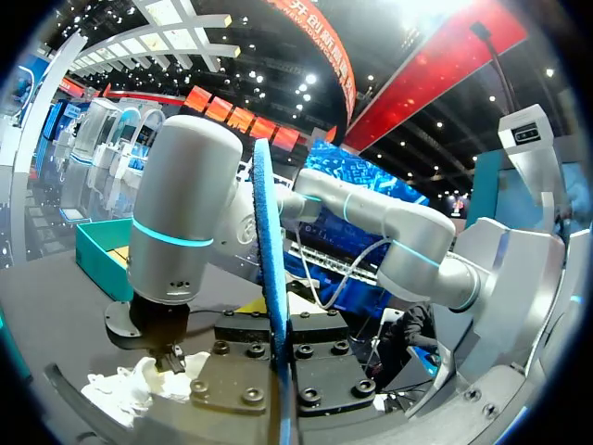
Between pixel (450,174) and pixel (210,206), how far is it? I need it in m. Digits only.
7.332
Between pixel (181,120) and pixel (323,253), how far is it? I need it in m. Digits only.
2.520
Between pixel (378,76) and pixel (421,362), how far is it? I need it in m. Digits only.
5.104
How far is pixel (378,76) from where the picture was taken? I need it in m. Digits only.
3.297
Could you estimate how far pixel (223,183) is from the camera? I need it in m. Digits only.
0.172
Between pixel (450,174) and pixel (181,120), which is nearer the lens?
pixel (181,120)
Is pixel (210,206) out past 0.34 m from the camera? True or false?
false
